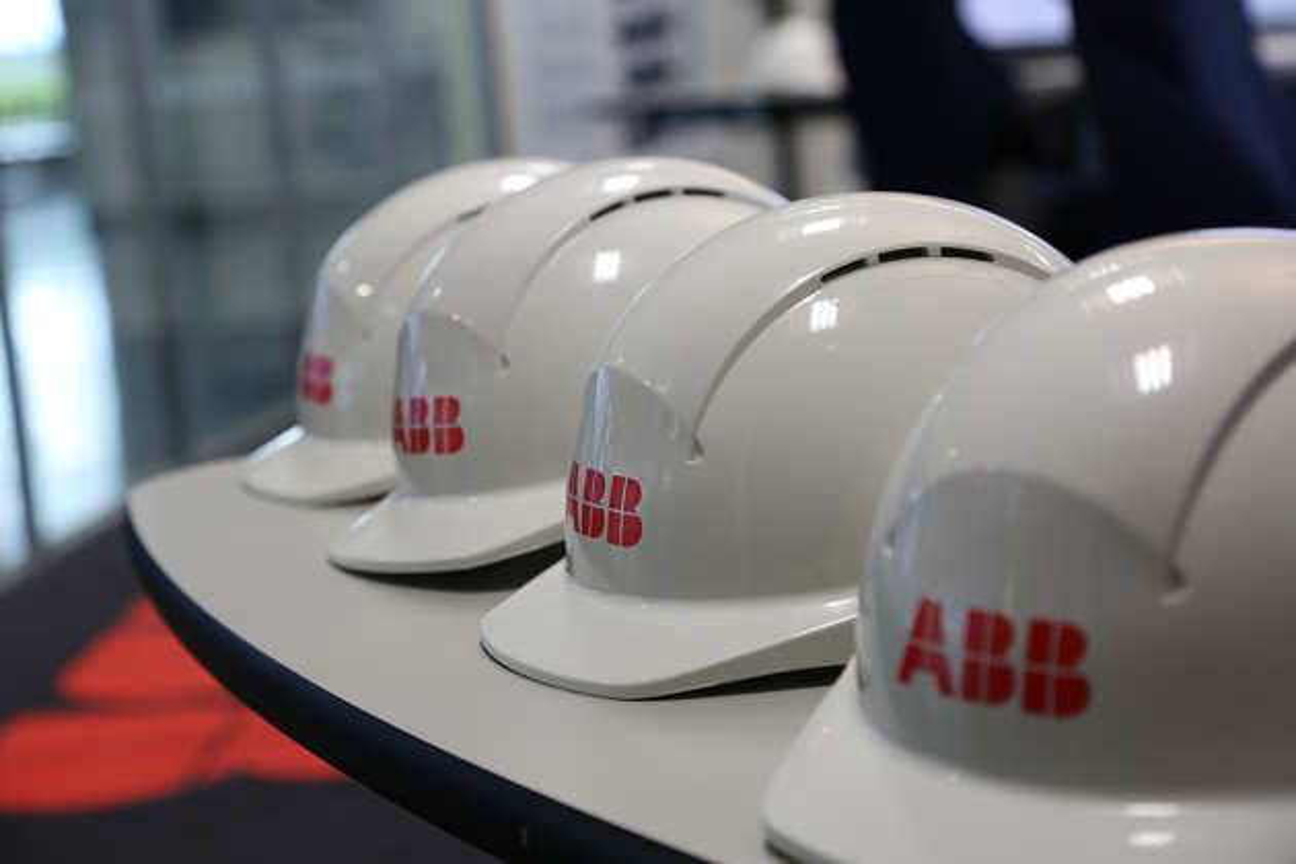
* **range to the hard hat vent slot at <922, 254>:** 90.2 cm
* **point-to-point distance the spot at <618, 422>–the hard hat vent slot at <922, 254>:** 13.2 cm
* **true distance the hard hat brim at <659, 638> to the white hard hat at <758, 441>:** 8.1 cm
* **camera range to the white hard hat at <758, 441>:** 87.1 cm
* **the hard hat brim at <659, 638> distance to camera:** 87.6 cm
